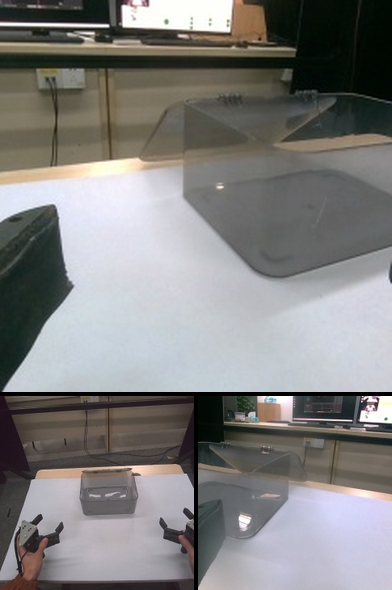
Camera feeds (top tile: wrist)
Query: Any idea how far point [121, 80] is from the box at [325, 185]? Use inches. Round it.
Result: 54
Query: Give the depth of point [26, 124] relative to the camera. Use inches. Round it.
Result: 53
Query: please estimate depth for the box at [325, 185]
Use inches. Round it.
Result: 9
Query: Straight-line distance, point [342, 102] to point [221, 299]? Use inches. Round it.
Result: 12
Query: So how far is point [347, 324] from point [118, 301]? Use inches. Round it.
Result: 6
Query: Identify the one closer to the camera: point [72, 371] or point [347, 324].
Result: point [72, 371]
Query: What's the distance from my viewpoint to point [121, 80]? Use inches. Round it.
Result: 57
